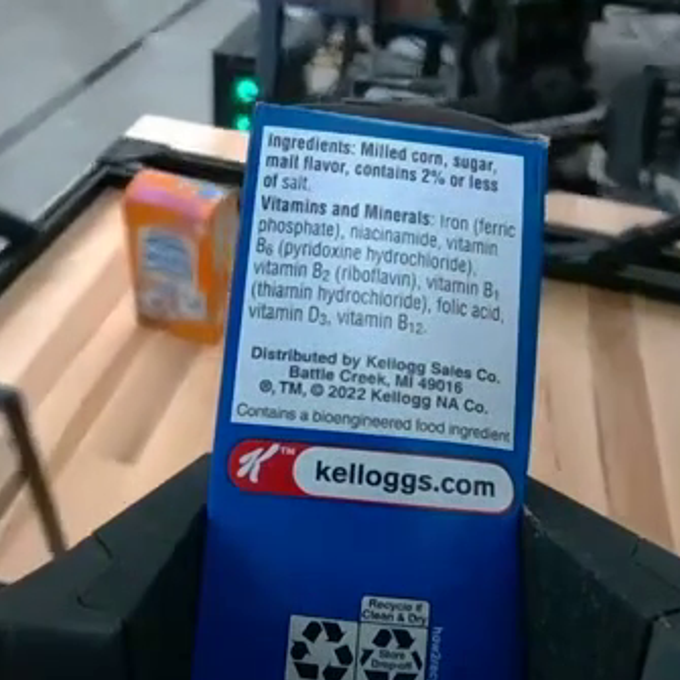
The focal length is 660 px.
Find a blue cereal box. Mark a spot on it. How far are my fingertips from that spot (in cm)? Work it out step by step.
Where the fingertips would meet: pixel (353, 485), depth ~ 11.0 cm
Blue cereal box: pixel (362, 605), depth ~ 8.2 cm
Forward = object depth - fingertip depth = 8.2 - 11.0 = -2.8 cm
Right of the fingertips ~ -0.1 cm
Down from the fingertips ~ 1.0 cm
Distance = sqrt(forward**2 + right**2 + down**2) = sqrt((-2.8)**2 + (-0.1)**2 + 1.0**2) = 3.0 cm
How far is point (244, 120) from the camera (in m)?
2.134
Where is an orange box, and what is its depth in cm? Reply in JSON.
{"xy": [181, 212], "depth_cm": 45.8}
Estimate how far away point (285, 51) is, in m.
1.707
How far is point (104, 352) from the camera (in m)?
0.521
